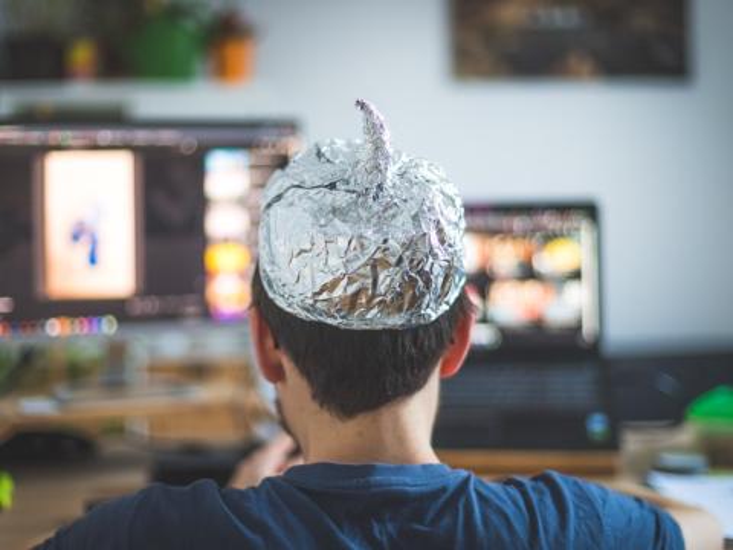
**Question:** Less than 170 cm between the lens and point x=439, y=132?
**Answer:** no

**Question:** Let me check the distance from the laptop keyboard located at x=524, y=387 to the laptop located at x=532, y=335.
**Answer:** 8 cm

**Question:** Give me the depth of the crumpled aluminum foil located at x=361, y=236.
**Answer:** 145 cm

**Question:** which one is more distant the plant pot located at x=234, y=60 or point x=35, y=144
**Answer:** the plant pot located at x=234, y=60

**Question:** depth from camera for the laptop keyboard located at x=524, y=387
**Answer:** 205 cm

